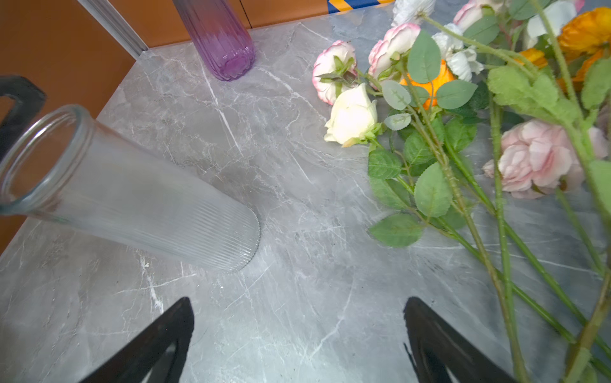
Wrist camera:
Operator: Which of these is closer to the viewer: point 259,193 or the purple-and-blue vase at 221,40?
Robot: Point 259,193.
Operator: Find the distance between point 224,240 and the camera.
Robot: 22.5 cm.
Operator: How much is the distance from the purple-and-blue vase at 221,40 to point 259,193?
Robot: 28.2 cm.
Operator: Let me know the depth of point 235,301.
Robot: 25.6 cm.
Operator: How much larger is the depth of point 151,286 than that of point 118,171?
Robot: 16.4 cm.
